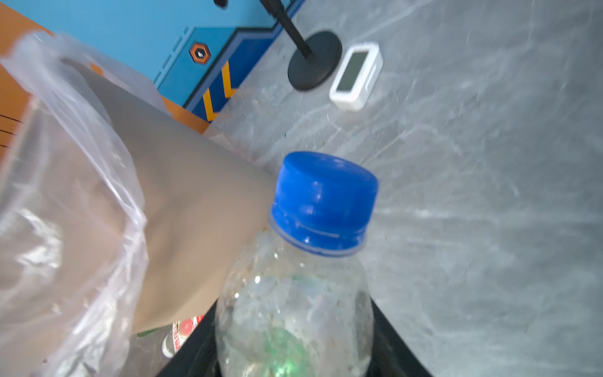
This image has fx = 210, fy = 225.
Judging from the image, how far is the surface at (46, 334) from the surface at (484, 102) (mm)? Roughly is fine. Answer in JSON.
Answer: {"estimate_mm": 390}
The surface at (46, 334) — depth (mm)? Roughly is fine. Answer in JSON.
Answer: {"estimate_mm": 101}
Please tell me whether the surface at (487, 163) or the surface at (116, 365) is farther from the camera. Answer in JSON.
Answer: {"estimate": "surface at (487, 163)"}
